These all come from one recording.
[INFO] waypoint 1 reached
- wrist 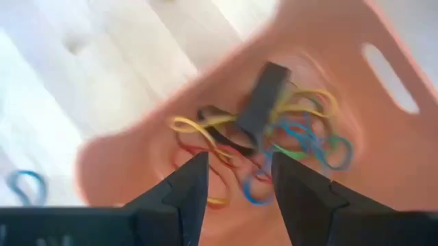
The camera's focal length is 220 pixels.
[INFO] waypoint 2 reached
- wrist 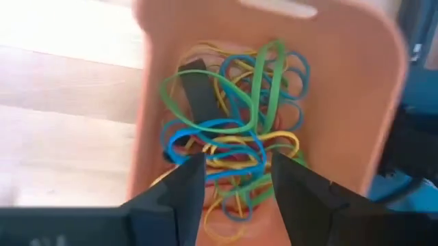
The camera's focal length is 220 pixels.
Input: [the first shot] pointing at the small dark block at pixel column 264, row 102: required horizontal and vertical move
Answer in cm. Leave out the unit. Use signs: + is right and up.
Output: [2.3, 0.9]
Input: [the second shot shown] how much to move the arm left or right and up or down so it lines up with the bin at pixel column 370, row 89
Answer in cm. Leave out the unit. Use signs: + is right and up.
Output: [8.2, 2.7]
